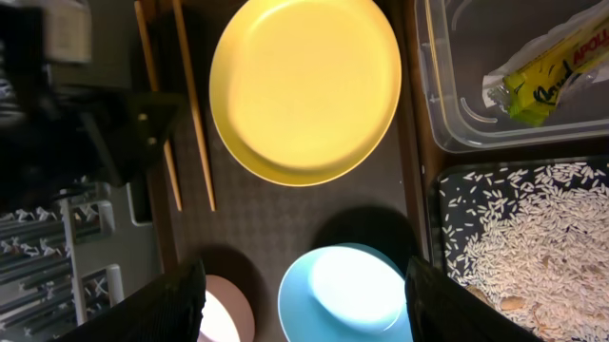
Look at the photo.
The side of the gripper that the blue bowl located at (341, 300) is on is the right.
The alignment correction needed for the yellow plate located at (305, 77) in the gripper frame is 0.2 cm to the right and 3.0 cm up.
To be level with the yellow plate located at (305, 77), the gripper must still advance 22.9 cm.
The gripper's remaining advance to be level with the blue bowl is 14.6 cm.
